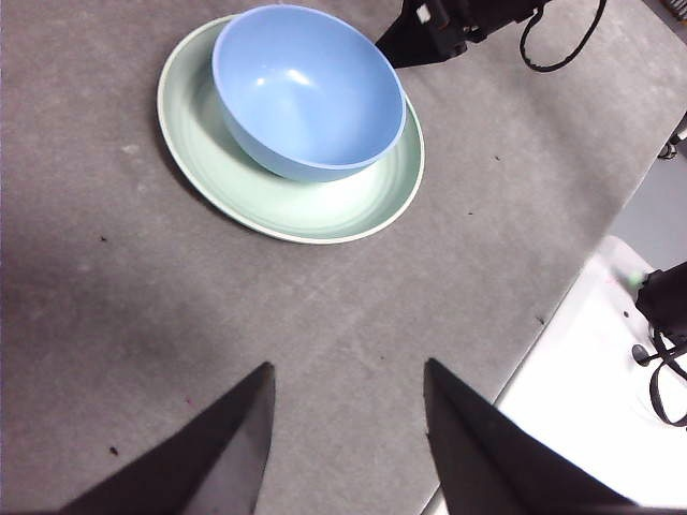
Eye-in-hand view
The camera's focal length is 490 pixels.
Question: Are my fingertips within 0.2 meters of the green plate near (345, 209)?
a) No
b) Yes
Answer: a

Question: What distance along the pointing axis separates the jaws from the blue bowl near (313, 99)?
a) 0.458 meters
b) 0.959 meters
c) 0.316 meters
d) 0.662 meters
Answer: c

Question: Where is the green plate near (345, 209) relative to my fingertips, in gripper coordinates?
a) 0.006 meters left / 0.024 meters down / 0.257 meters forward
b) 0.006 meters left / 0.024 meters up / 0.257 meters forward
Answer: a

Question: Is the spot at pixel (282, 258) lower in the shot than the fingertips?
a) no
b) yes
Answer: a

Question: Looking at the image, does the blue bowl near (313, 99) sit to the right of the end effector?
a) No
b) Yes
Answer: a

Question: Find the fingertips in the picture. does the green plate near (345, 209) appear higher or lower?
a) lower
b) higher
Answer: b

